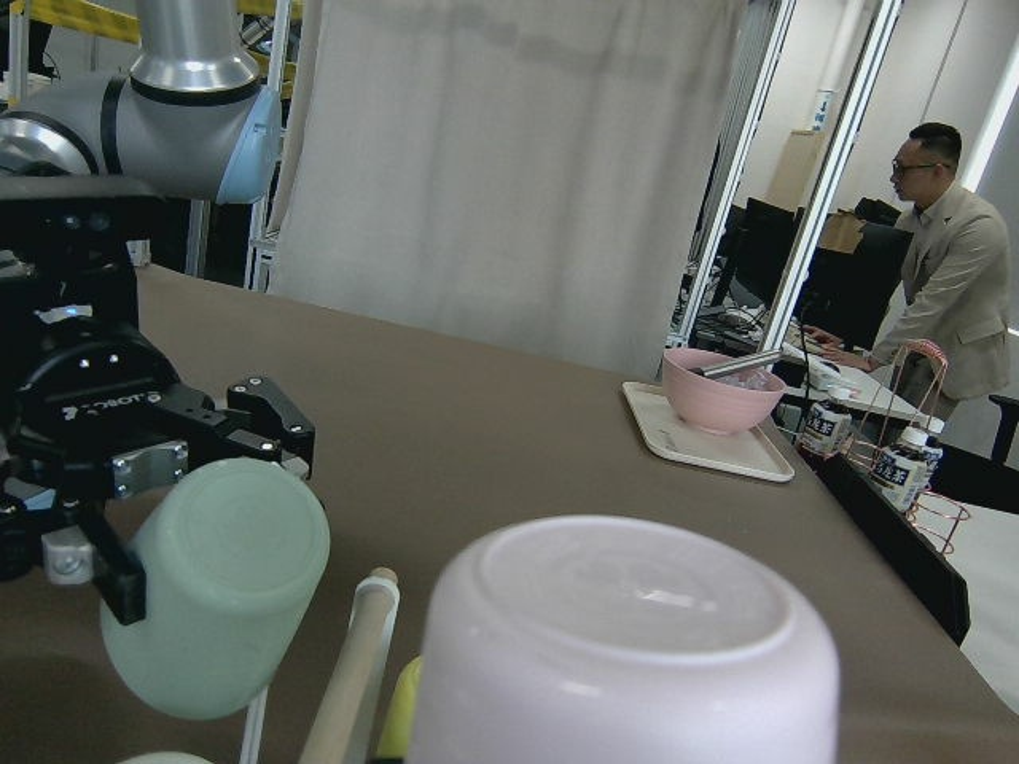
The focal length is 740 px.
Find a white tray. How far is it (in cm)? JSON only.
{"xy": [749, 454], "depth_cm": 111.6}
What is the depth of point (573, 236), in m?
1.927
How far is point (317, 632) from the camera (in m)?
0.551
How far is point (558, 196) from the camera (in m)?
1.900
